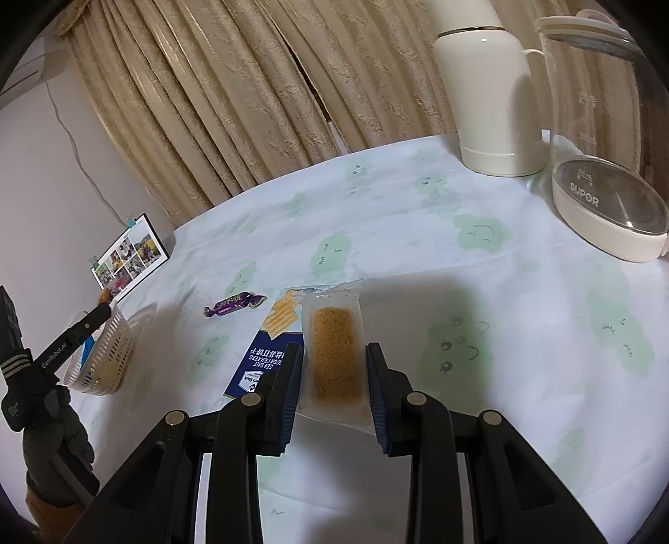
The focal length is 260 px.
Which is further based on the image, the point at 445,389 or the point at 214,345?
the point at 214,345

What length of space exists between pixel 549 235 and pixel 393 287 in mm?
146

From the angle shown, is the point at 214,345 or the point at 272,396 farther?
the point at 214,345

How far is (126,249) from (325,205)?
0.583 metres

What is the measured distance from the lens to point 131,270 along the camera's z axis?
1.815ft

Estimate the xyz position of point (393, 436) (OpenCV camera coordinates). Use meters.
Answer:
(0.018, 0.044, 0.064)

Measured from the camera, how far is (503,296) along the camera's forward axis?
0.146m

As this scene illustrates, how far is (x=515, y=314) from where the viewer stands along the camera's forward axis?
0.435 ft

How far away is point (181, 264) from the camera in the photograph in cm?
47.0

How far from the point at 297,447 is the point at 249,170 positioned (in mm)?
967

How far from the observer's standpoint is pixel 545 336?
0.112m

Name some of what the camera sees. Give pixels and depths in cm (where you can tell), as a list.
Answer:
- glass kettle (606, 168)
- blue cracker box (257, 362): 17.6 cm
- purple candy (234, 304): 26.1 cm
- white thermos (489, 92): 17.5 cm
- golden crumbly bar (337, 356): 11.1 cm
- pink slotted basket (110, 356)

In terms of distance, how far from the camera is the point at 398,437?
0.064m

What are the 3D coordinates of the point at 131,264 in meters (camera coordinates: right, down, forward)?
(-0.553, -0.056, 0.548)

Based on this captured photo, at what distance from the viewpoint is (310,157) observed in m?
0.832

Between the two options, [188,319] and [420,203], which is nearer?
[420,203]

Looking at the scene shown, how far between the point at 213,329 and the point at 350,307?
0.193 m

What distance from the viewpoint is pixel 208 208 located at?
3.536ft
